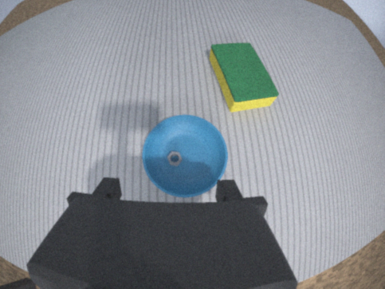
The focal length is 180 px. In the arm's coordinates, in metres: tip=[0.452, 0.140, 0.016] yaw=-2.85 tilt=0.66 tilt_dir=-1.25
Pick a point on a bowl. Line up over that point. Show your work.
Bowl: at (193, 151)
Spot straight below the gripper: (171, 191)
Gap right in the picture ≈ 0.026 m
Gap up in the picture ≈ 0.052 m
Picture right, in the arm's axes = (cos(yaw), sin(yaw)) = (cos(-2.85), sin(-2.85)) = (-0.958, -0.287)
Picture up, in the arm's axes = (-sin(yaw), cos(yaw)) = (0.287, -0.958)
Move = gap right × picture right + gap up × picture up = 0.026 × (-0.958, -0.287) + 0.052 × (0.287, -0.958) = (-0.010, -0.057) m
New position = tip + move = (0.452, 0.140) + (-0.010, -0.057) = (0.442, 0.083) m
Length of the move = √((-0.010)² + (-0.057)²) = 0.058 m
Lined up before moving (within 0.02 m)? 0.058 ≥ 0.02, so no
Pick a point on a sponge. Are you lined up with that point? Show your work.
Sponge: at (242, 77)
Spot straight below the gripper: (171, 191)
Gap right in the picture ≈ 0.099 m
Gap up in the picture ≈ 0.152 m
Picture right, in the arm's axes = (cos(yaw), sin(yaw)) = (cos(-2.85), sin(-2.85)) = (-0.958, -0.287)
Picture up, in the arm's axes = (-sin(yaw), cos(yaw)) = (0.287, -0.958)
Move = gap right × picture right + gap up × picture up = 0.099 × (-0.958, -0.287) + 0.152 × (0.287, -0.958) = (-0.051, -0.174) m
New position = tip + move = (0.452, 0.140) + (-0.051, -0.174) = (0.401, -0.034) m
Length of the move = √((-0.051)² + (-0.174)²) = 0.181 m
Lined up (within 0.02 m)? 0.181 ≥ 0.02, so no
